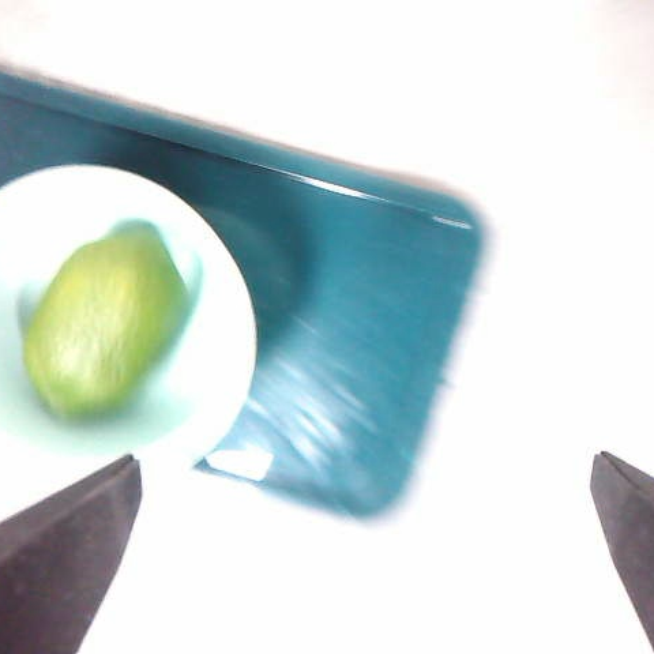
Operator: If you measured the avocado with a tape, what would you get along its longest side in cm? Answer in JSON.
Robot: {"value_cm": 7.9}
